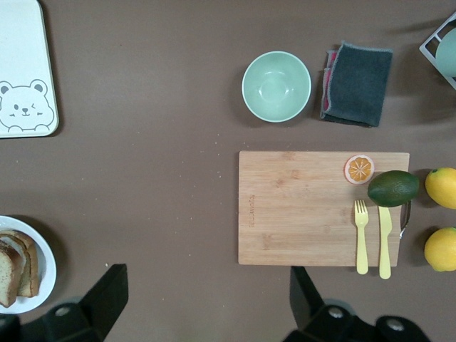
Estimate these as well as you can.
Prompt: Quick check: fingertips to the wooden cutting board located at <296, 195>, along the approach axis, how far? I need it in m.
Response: about 0.381 metres

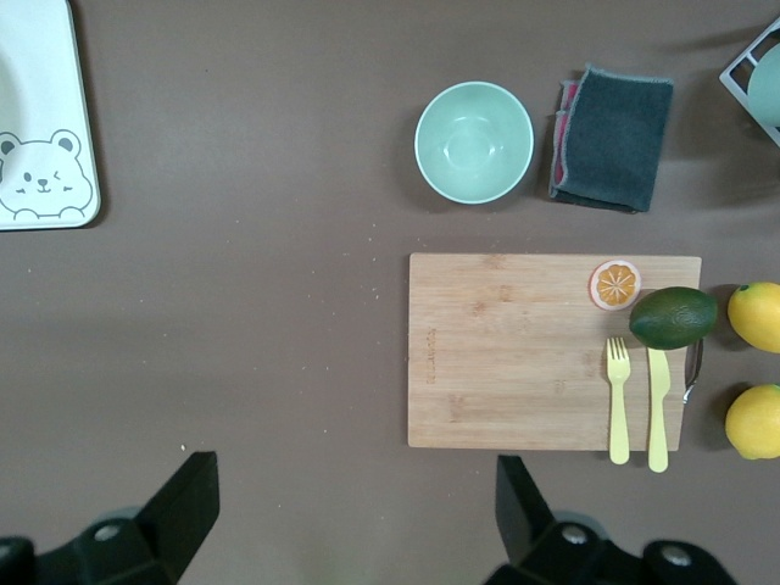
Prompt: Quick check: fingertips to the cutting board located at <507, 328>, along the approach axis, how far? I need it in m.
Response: about 0.382 metres

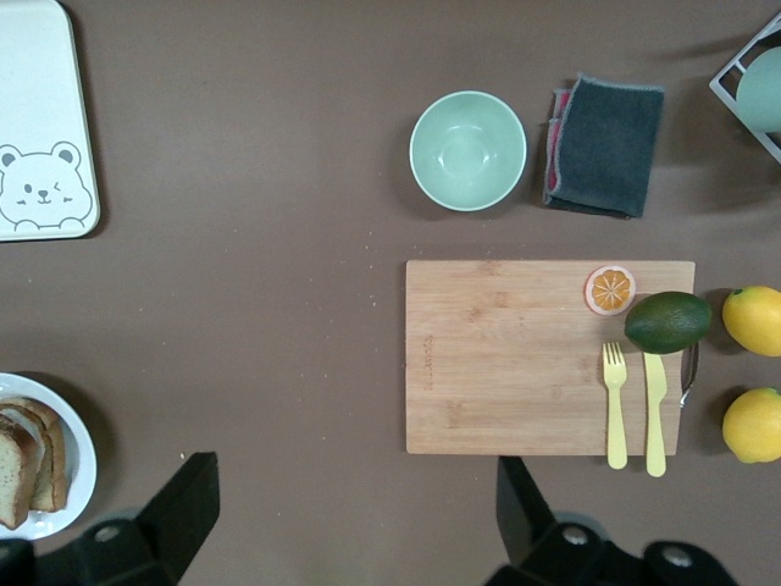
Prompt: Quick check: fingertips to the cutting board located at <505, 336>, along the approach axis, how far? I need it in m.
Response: about 0.386 metres

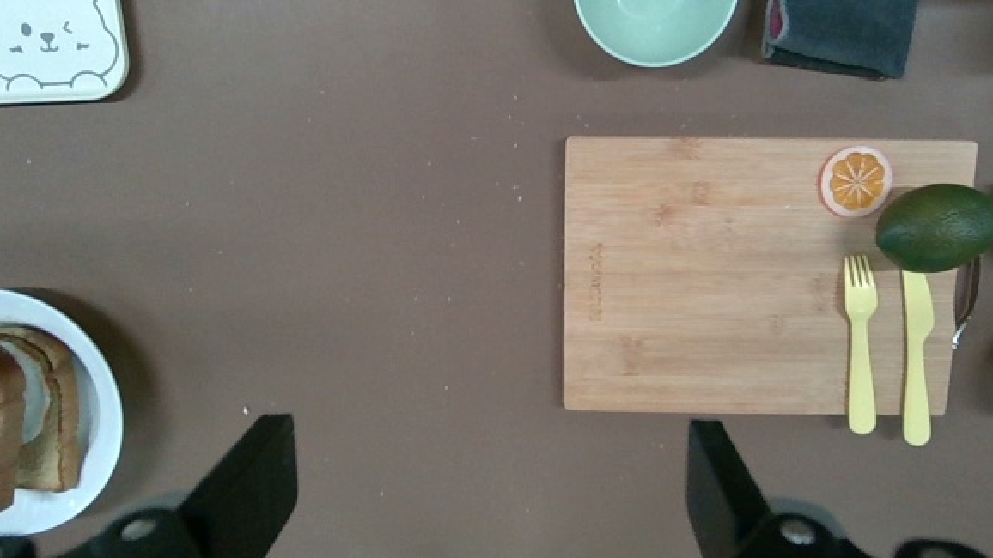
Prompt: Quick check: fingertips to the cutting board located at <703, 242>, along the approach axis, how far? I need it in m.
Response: about 0.381 metres

